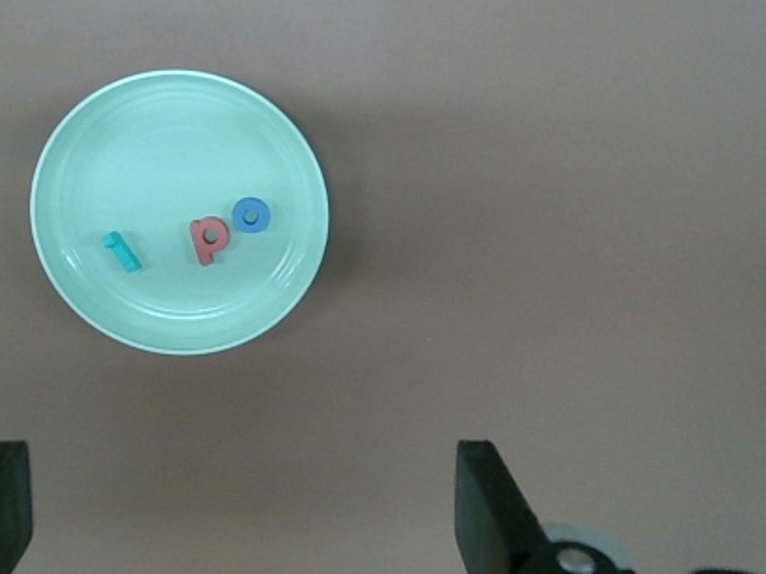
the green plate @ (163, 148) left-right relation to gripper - Left
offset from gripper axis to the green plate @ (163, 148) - Left 7.7 cm and up 5.7 cm
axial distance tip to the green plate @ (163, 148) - 33.4 cm
